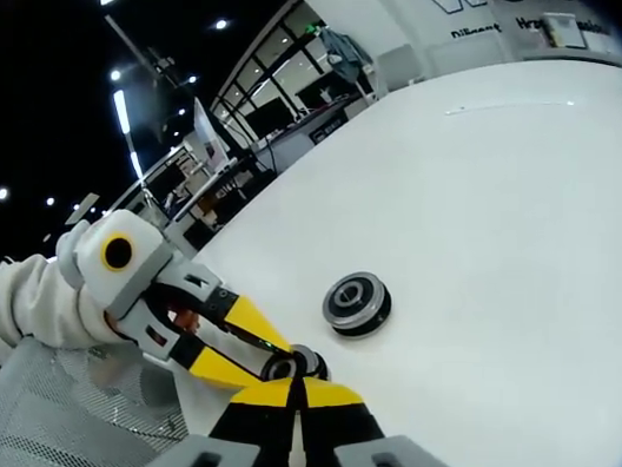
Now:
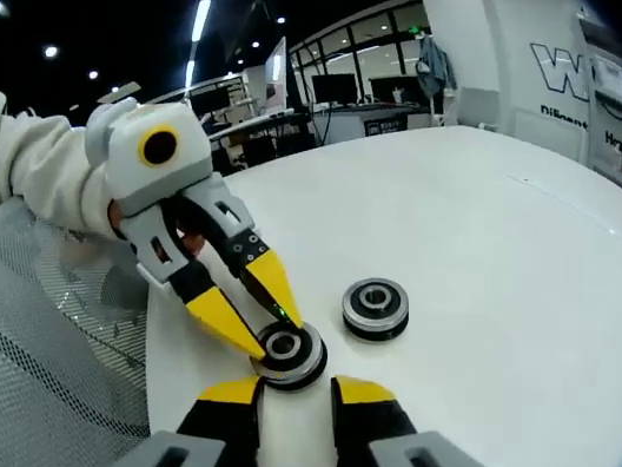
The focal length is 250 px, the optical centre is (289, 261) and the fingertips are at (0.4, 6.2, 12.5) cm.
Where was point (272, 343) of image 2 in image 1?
[273, 374]
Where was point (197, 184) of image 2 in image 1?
[164, 268]
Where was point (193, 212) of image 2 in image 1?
[174, 294]
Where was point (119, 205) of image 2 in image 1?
[109, 312]
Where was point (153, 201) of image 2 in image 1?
[135, 297]
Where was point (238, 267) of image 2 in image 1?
[221, 322]
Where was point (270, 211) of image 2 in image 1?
[247, 260]
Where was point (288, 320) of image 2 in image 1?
[276, 349]
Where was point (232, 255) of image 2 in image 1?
[211, 314]
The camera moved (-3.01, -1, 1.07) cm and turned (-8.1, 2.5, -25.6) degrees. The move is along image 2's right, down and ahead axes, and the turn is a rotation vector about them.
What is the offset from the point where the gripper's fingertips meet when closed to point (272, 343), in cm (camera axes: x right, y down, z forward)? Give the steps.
Match in image 1: (273, 374)
Lens distortion: too large to triangulate
Depth ~ 13.3 cm
Right of the camera = (x - centre x) * depth / focal length = (272 - 289) * 13.3 / 250 = -0.9 cm
Down from the camera = (y - centre y) * depth / focal length = (343 - 261) * 13.3 / 250 = 4.4 cm
From the fingertips = (right, down, depth) - fingertips = (-0.9, 4.4, 13.3) - (0.4, 6.2, 12.5) = (-1.3, -1.8, 0.8) cm
Between the fingers? maybe
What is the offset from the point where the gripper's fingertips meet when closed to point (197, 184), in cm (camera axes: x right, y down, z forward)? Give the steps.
Match in image 1: (164, 268)
Lens distortion: too large to triangulate
Depth ~ 16.4 cm
Right of the camera ~ -6.6 cm
Down from the camera ~ -5.5 cm
From the fingertips = (right, down, depth) - fingertips = (-6.6, -5.5, 16.4) - (0.4, 6.2, 12.5) = (-7.0, -11.7, 3.9) cm
Between the fingers? no
